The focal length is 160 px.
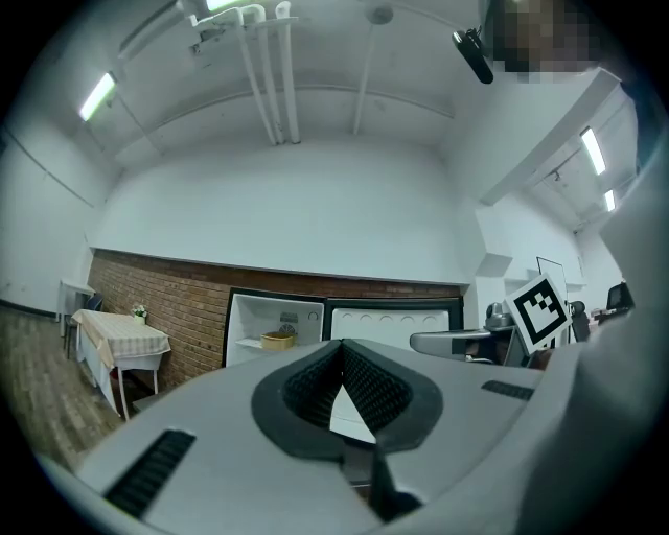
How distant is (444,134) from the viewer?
1387 mm

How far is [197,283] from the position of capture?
1085mm

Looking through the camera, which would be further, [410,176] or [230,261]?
[410,176]

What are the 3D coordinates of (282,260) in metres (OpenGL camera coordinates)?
(-0.366, 0.030, -1.056)

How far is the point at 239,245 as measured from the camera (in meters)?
1.069

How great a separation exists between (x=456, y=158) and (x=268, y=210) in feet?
6.495

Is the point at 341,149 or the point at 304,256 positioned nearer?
the point at 304,256

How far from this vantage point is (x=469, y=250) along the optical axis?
3.558 feet

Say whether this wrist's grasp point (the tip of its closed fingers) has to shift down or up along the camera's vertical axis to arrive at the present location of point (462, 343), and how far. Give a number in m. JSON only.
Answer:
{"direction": "down", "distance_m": 0.034}

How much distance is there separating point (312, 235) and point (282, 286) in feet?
1.439

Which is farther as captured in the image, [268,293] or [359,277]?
[359,277]

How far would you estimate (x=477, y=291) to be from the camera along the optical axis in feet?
3.201

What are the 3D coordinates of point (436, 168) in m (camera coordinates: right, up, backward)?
(1.147, 1.101, -1.457)

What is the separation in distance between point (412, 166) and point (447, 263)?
1086 millimetres

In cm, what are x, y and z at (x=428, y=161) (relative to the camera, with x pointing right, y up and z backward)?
(106.8, 120.4, -148.3)

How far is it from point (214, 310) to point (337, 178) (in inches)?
59.40

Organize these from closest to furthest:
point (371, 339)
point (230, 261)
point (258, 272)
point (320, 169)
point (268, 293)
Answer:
point (371, 339) → point (268, 293) → point (230, 261) → point (258, 272) → point (320, 169)

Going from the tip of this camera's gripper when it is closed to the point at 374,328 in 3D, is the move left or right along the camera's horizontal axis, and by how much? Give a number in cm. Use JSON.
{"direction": "right", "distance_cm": 10.7}

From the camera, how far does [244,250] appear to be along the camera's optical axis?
105.9 centimetres

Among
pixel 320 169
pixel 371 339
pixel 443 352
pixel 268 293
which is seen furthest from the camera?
pixel 320 169

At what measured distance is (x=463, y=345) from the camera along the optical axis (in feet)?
0.445

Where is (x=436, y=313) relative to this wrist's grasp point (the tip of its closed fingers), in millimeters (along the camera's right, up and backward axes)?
(263, -79, -263)

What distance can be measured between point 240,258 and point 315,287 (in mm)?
586

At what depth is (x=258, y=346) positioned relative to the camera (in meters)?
0.567

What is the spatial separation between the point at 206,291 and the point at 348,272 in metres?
1.162

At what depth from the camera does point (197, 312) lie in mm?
1014

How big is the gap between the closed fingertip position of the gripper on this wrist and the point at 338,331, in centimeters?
40.0
